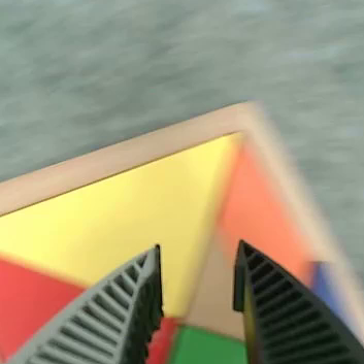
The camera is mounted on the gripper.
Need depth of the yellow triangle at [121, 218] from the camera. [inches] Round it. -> 6 in
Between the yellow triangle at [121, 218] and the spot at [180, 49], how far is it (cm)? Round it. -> 8 cm
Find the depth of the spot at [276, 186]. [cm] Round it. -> 16 cm
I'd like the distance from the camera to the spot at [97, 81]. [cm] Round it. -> 18 cm
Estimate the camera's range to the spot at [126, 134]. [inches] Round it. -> 7 in
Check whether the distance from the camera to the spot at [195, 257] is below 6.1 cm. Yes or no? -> no
